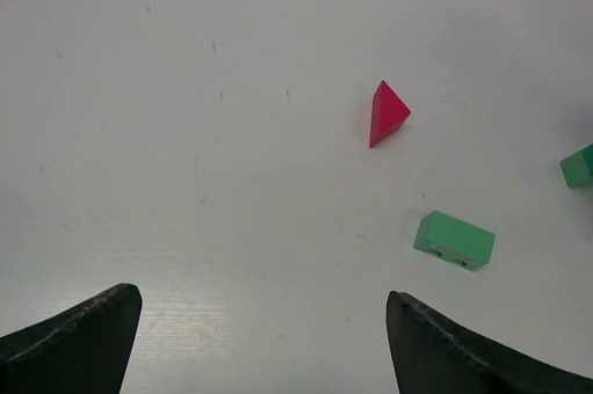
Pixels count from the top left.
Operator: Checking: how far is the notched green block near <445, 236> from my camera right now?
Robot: 15.4 inches
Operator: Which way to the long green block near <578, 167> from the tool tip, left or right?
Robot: right
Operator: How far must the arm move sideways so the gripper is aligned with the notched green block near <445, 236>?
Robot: right by 5.8 inches
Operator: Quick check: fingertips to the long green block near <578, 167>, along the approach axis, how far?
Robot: 10.2 inches
